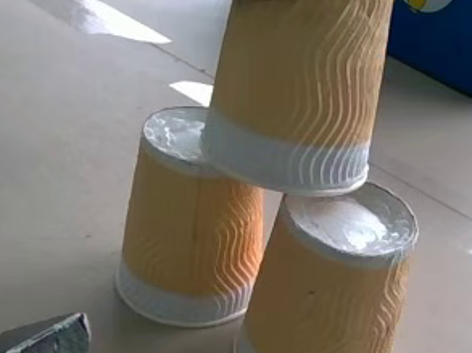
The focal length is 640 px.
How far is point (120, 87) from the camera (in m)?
0.474
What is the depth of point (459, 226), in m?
0.395
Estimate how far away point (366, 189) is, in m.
0.262
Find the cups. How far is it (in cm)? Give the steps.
Pixel: (297, 215)
Opposite edges: (257, 283), (400, 316)
Size in pixels = sqrt((400 - 257)^2 + (316 - 283)^2) = 147 px
Physical size: about 5.9 cm
Depth = focal length * physical size / size in pixels = 640 * 5.9 / 147 = 25.7 cm
